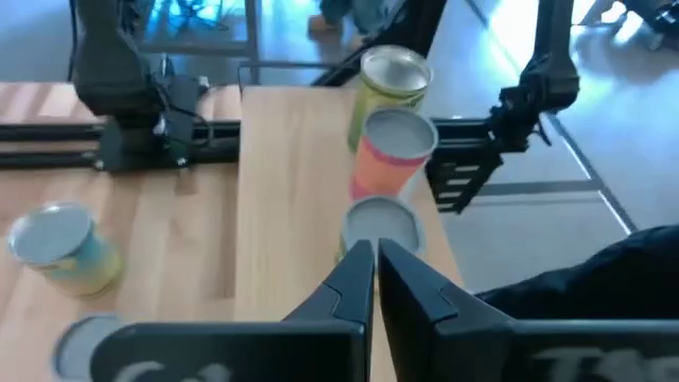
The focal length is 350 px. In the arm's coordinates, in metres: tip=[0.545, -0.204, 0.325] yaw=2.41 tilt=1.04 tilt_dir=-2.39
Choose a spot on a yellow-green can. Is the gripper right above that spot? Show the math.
Yellow-green can: pixel (396, 79)
Going straight down, the gripper lands: below the picture
Error right in the picture: about 0.045 m
Error up in the picture: about 0.213 m
Picture right, in the arm's axes = (cos(yaw), sin(yaw)) = (cos(2.41), sin(2.41)) = (-0.744, 0.668)
Picture up, in the arm's axes = (-sin(yaw), cos(yaw)) = (-0.668, -0.744)
Move = error right * picture right + error up * picture up = 0.045 * (-0.744, 0.668) + 0.213 * (-0.668, -0.744) = (-0.176, -0.128) m
Goal = tip + move = (0.545, -0.204) + (-0.176, -0.128) = (0.369, -0.332) m
Distance to move = sqrt((-0.176)^2 + (-0.128)^2) = 0.218 m
Lined up (within 0.02 m)? 0.218 >= 0.02, so no
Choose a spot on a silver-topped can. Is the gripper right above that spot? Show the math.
Silver-topped can: pixel (383, 221)
Going straight down, the gripper lands: below the picture
Error right in the picture: about 0.036 m
Error up in the picture: about 0.097 m
Picture right, in the arm's axes = (cos(yaw), sin(yaw)) = (cos(2.41), sin(2.41)) = (-0.744, 0.668)
Picture up, in the arm's axes = (-sin(yaw), cos(yaw)) = (-0.668, -0.744)
Move = error right * picture right + error up * picture up = 0.036 * (-0.744, 0.668) + 0.097 * (-0.668, -0.744) = (-0.092, -0.048) m
Goal = tip + move = (0.545, -0.204) + (-0.092, -0.048) = (0.453, -0.252) m
Distance to move = sqrt((-0.092)^2 + (-0.048)^2) = 0.104 m
Lined up (within 0.02 m)? 0.104 >= 0.02, so no
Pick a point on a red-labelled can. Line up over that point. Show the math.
Red-labelled can: pixel (398, 149)
Going straight down, the gripper lands: below the picture
Error right in the picture: about 0.044 m
Error up in the picture: about 0.143 m
Picture right, in the arm's axes = (cos(yaw), sin(yaw)) = (cos(2.41), sin(2.41)) = (-0.744, 0.668)
Picture up, in the arm's axes = (-sin(yaw), cos(yaw)) = (-0.668, -0.744)
Move = error right * picture right + error up * picture up = 0.044 * (-0.744, 0.668) + 0.143 * (-0.668, -0.744) = (-0.128, -0.077) m
Goal = tip + move = (0.545, -0.204) + (-0.128, -0.077) = (0.417, -0.281) m
Distance to move = sqrt((-0.128)^2 + (-0.077)^2) = 0.149 m
Lined up already (within 0.02 m)? 0.149 >= 0.02, so no
